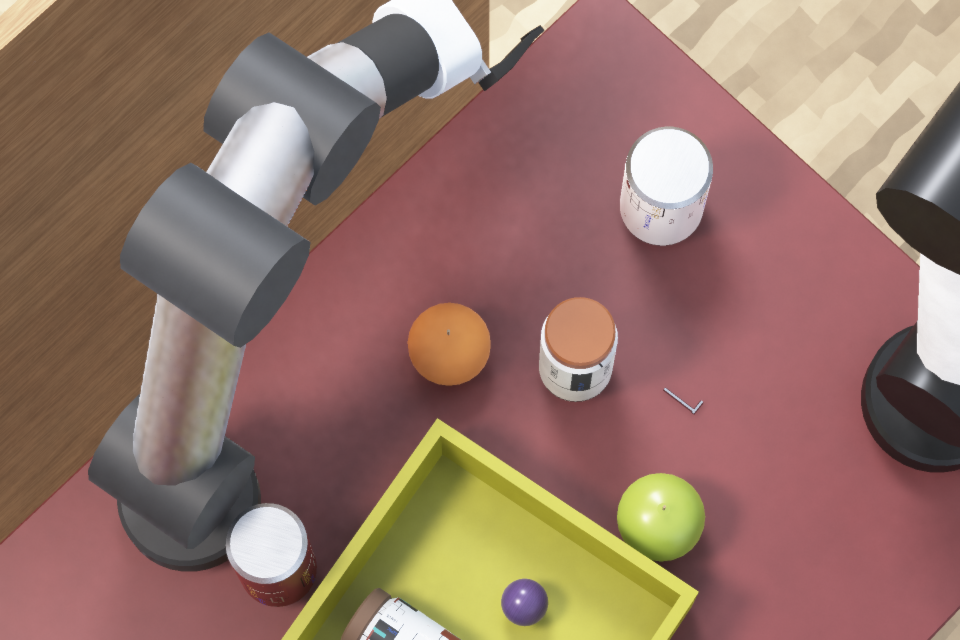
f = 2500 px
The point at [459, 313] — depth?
roughly 2.13 metres
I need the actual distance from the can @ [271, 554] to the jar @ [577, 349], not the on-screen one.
roughly 0.30 metres
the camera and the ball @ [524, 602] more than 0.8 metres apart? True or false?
true
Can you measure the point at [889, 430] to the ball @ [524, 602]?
roughly 0.34 metres
